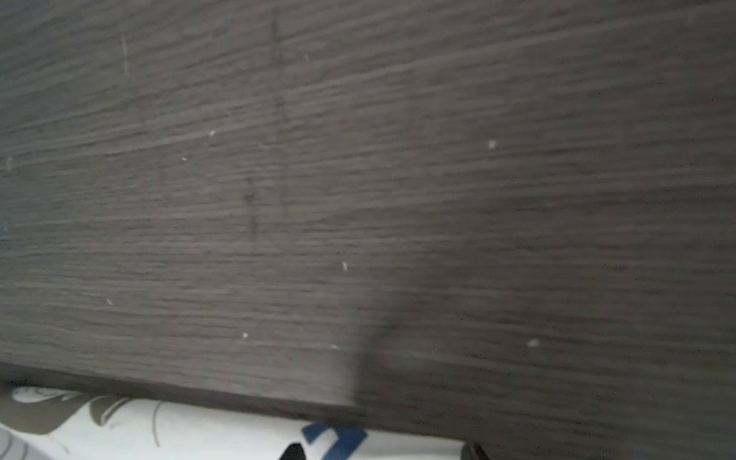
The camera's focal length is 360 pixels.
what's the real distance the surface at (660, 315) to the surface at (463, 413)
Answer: About 0.053m apart.
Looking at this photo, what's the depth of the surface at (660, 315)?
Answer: Close to 0.075m.
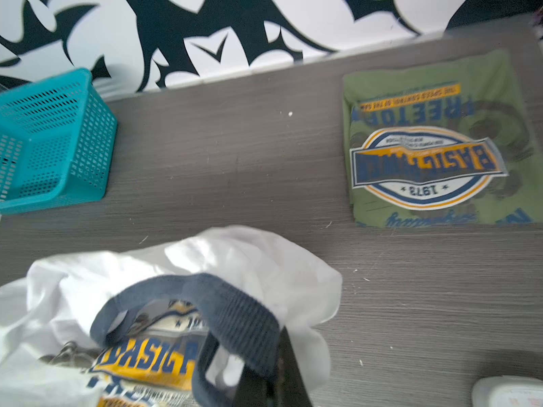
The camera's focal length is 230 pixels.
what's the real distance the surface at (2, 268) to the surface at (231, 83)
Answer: About 0.648m apart.
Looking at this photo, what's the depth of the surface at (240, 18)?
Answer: Close to 0.423m.
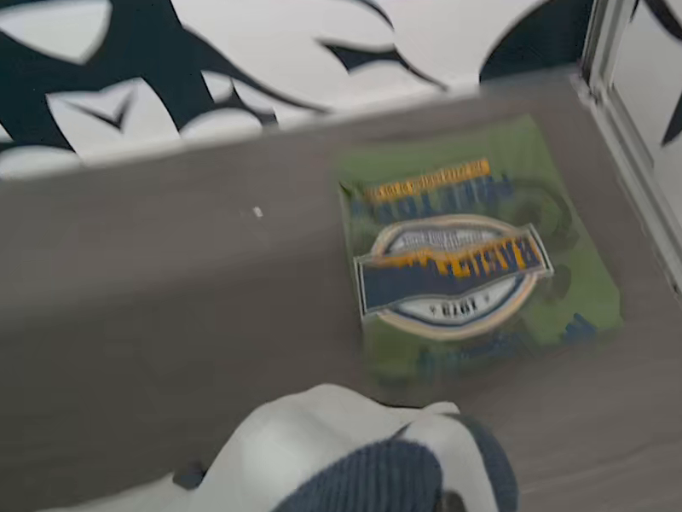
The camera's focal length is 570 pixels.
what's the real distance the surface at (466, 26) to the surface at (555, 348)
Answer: About 0.353m apart.
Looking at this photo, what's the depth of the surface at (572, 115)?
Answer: Close to 0.622m.
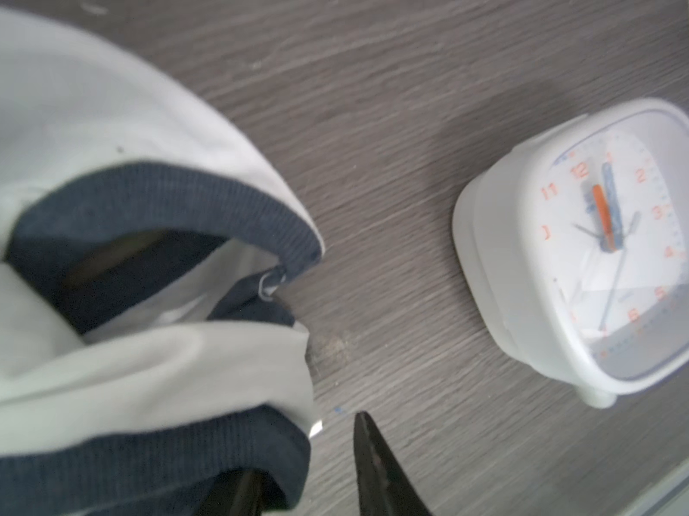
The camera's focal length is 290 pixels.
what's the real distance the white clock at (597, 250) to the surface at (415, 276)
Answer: About 0.065m apart.
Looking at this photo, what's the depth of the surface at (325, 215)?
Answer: Close to 0.116m.
